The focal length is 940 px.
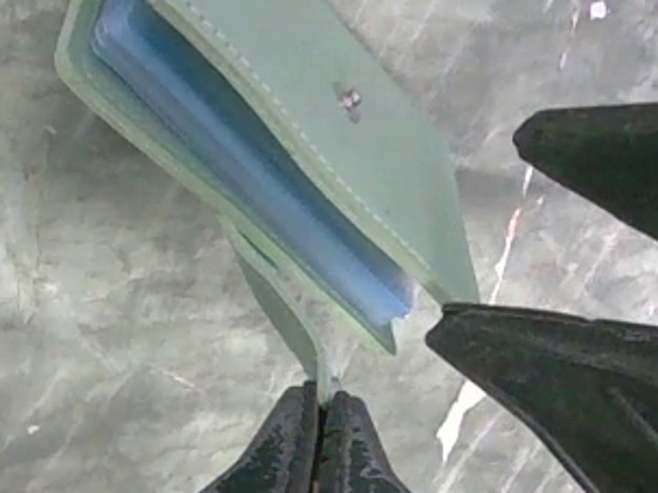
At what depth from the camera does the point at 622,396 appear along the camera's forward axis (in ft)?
0.554

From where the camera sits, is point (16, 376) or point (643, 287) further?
point (643, 287)

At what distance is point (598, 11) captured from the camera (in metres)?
0.291

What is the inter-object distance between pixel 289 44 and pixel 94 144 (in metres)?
0.062

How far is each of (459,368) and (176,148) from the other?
0.069m

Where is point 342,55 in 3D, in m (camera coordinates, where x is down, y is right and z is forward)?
(-0.040, 0.003, 0.201)

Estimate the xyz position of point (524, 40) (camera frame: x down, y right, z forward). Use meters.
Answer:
(-0.060, 0.058, 0.277)

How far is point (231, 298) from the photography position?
248mm

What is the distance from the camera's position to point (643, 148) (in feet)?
0.681

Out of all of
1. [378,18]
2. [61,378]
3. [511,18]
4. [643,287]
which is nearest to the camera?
[61,378]

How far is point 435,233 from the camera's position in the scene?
19.9 cm

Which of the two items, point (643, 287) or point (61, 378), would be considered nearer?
point (61, 378)

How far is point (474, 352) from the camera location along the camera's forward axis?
181 millimetres

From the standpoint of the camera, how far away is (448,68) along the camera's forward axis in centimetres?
26.6

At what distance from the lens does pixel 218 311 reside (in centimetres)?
24.8

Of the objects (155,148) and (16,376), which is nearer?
(155,148)

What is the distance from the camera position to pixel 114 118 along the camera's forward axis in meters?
0.165

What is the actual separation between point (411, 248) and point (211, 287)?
7.7cm

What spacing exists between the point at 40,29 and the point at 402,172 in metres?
0.083

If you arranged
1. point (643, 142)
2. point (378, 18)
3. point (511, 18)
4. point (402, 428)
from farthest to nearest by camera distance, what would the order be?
point (402, 428)
point (511, 18)
point (378, 18)
point (643, 142)

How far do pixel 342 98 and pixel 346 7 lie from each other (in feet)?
0.206

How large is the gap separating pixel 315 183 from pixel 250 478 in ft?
0.253

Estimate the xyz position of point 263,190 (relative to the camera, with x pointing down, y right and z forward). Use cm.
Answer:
(-1.0, -1.2, 17.6)
